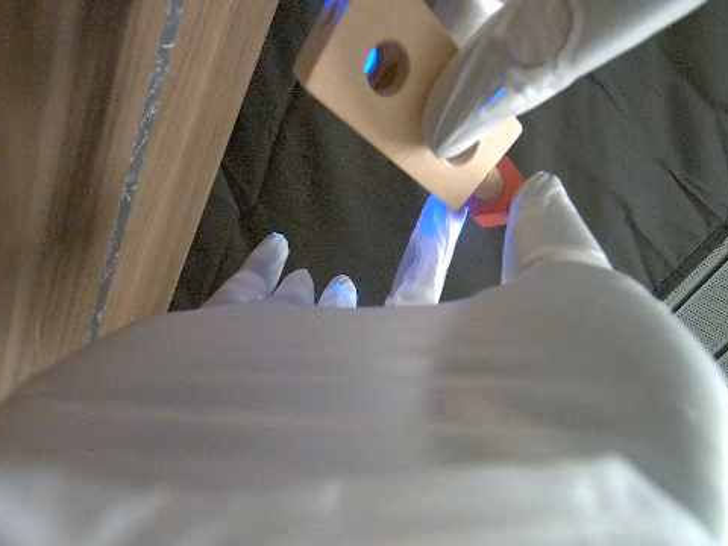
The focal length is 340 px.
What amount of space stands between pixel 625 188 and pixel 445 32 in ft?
2.036

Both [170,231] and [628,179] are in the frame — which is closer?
[170,231]

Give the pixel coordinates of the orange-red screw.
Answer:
[493,191]

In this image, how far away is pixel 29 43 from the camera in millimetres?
106

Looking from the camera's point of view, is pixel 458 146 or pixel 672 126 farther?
pixel 672 126

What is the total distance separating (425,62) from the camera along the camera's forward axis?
0.287 feet

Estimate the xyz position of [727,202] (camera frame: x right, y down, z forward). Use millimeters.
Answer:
(615, -109, 596)

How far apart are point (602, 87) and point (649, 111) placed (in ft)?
0.296

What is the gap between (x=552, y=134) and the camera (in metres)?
0.503

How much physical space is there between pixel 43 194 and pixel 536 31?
18.4cm

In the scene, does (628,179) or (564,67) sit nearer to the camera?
(564,67)

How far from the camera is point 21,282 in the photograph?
0.489 ft

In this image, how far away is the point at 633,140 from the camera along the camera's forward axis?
0.525 m

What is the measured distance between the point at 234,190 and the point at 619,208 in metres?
0.611

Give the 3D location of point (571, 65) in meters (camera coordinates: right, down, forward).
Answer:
(0.042, -0.039, 0.072)

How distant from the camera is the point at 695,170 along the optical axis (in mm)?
562

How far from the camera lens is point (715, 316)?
3.667 ft

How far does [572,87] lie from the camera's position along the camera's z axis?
18.91 inches
